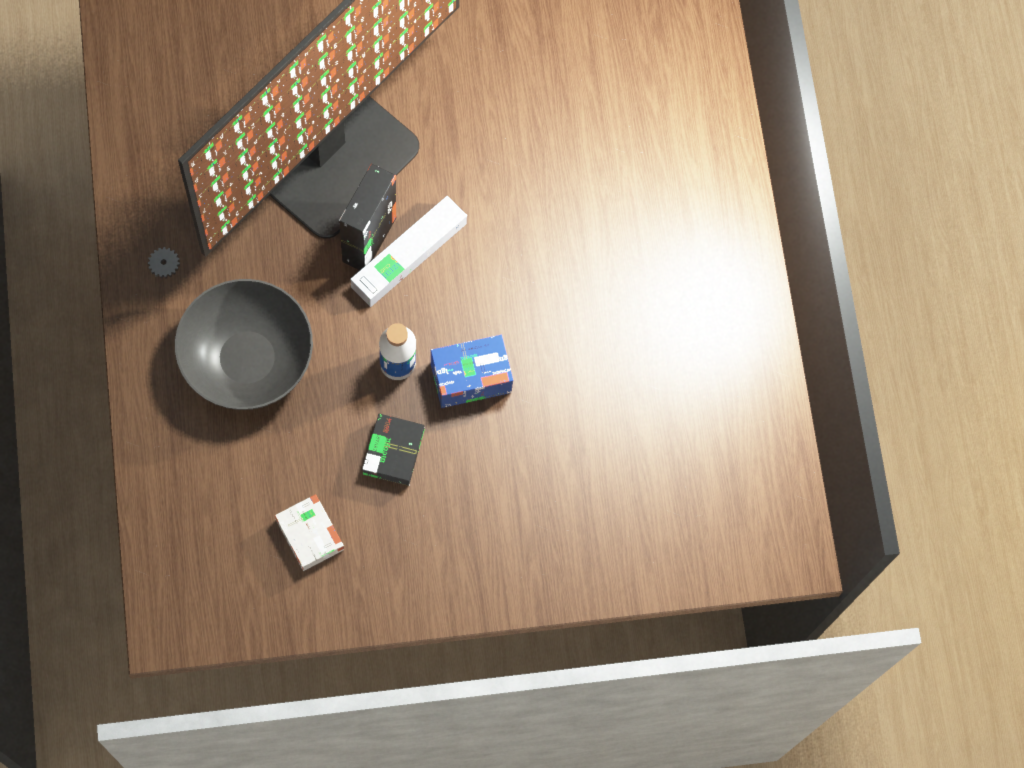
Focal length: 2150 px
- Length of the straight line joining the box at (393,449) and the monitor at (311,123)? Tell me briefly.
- It's about 0.48 metres.
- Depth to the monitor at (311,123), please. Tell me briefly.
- It's roughly 3.03 metres from the lens.
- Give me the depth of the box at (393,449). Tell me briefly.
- It's 3.08 metres away.
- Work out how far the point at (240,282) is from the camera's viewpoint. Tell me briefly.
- 3.11 metres from the camera.
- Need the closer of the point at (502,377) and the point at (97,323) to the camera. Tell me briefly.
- It looks like the point at (502,377) is nearer.
